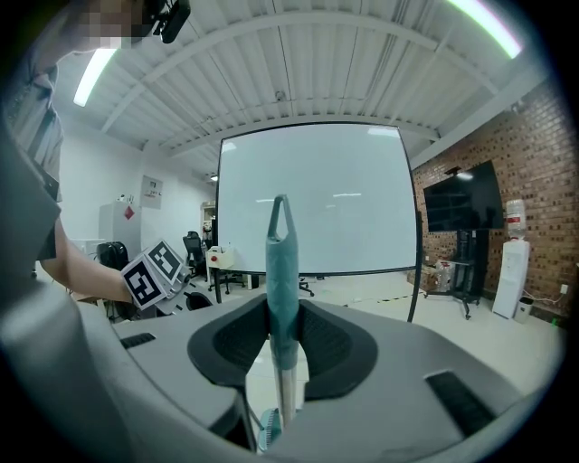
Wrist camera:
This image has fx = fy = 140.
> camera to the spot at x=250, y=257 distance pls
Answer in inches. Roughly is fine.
Estimated at 28 in.
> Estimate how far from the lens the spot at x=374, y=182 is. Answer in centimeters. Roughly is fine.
It's 63 cm away.
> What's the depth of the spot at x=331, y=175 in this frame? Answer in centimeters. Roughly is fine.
The camera is 66 cm from the spot at x=331, y=175.
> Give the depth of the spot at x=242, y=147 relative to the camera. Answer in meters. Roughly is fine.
That's 0.74 m.
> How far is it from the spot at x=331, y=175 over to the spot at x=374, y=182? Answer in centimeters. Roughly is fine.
~23 cm
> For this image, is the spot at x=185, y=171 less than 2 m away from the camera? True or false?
false
